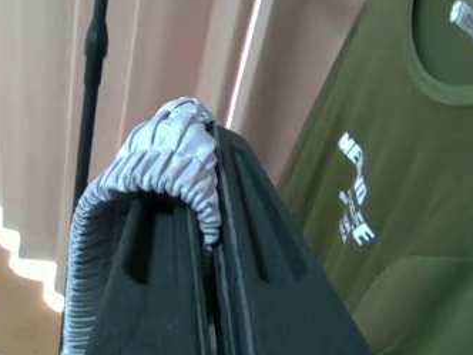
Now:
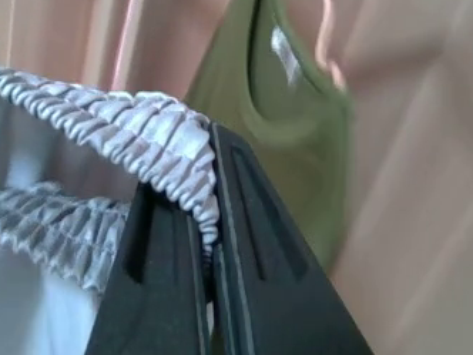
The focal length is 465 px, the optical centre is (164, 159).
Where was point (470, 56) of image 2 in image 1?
out of view
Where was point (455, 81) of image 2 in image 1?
out of view
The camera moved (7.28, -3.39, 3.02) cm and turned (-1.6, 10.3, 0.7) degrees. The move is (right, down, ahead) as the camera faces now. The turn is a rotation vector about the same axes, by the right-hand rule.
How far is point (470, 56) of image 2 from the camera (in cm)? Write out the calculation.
Match in image 1: out of view, so can't triangulate
Estimated depth ≈ 44.5 cm
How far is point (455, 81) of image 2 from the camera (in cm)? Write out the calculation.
Match in image 1: out of view, so can't triangulate
Estimated depth ≈ 45.8 cm
